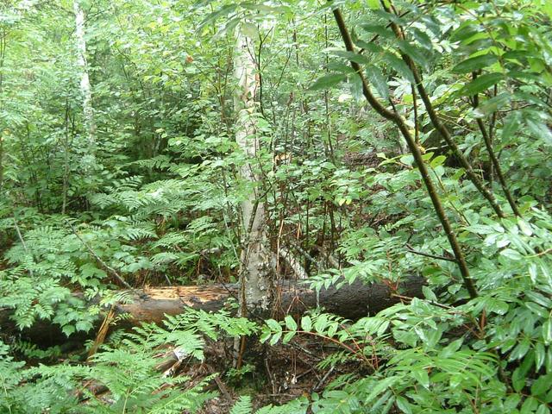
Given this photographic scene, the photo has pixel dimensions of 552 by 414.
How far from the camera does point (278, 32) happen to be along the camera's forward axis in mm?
3205

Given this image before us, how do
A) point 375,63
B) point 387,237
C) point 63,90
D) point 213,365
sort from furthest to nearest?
point 63,90
point 213,365
point 387,237
point 375,63

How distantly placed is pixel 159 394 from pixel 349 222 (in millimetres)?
2376

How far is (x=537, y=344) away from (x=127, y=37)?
467 cm

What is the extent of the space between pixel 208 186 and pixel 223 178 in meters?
0.29

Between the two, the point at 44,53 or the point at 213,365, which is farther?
the point at 44,53

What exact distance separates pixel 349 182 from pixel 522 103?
98cm

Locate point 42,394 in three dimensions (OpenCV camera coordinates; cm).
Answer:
(-138, 111, 232)

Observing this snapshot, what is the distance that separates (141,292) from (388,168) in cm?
305

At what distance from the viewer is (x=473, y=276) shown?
4.61 feet

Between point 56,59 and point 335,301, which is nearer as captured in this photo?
point 335,301

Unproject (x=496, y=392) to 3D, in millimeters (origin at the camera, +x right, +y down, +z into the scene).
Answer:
(671, 566, 1194)

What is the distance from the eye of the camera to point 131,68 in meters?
7.68

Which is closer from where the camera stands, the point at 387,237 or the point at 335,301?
the point at 387,237

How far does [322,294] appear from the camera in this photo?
11.9 ft

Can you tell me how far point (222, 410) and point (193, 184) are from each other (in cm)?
185

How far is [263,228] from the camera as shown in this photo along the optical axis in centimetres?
346

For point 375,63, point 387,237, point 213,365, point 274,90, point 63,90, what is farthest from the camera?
point 63,90

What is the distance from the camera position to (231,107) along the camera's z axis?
17.8 ft

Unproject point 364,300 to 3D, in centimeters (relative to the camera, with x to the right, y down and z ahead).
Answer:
(79, 84, 351)

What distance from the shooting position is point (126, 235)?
460cm

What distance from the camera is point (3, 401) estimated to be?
2.32 m

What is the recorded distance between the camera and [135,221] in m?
5.03
